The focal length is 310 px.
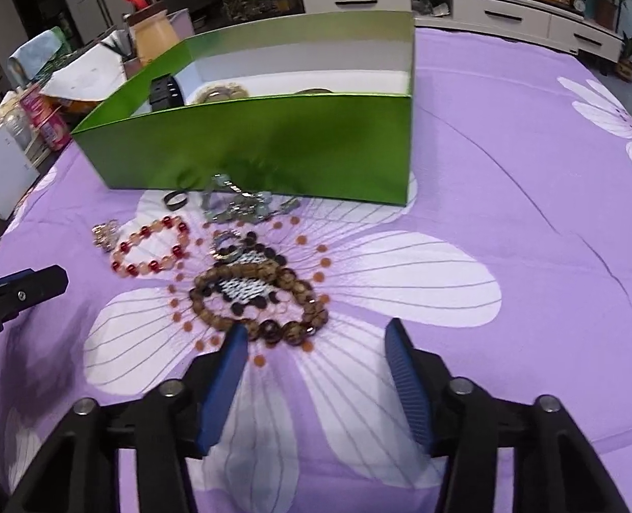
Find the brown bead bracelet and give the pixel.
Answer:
(257,299)

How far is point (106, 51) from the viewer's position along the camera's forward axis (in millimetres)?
374

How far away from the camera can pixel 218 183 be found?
0.636 feet

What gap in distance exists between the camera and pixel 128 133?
0.607 ft

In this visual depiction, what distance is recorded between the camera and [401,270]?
16.2 cm

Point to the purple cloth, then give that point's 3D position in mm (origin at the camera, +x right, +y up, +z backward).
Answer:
(552,273), at (135, -11, -143)

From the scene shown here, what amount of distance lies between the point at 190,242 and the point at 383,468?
0.572 ft

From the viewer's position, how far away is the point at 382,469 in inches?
4.29

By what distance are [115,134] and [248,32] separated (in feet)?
0.671

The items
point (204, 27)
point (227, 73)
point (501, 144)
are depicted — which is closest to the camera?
point (501, 144)

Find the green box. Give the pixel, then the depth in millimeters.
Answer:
[271,145], 170 millimeters

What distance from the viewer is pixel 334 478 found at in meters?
0.110

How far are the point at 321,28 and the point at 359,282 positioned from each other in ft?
0.903

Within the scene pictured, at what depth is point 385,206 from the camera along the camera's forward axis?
0.189m

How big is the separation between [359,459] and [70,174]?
0.433 metres

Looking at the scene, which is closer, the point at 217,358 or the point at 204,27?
the point at 217,358

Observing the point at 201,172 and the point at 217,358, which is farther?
the point at 201,172

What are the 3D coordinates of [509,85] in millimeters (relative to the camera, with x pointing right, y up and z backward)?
(215, 188, -262)

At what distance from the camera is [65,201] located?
0.888 ft

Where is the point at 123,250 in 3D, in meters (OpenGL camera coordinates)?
(-0.145, 0.004, -0.204)
